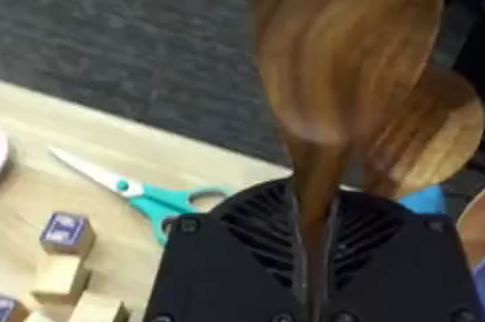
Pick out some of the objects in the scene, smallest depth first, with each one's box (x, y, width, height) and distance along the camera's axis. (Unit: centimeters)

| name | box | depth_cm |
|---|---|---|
| wooden letter block | [31, 255, 58, 48] | 38.2 |
| wooden letter block | [40, 212, 55, 46] | 40.6 |
| teal scissors | [48, 146, 180, 101] | 46.0 |

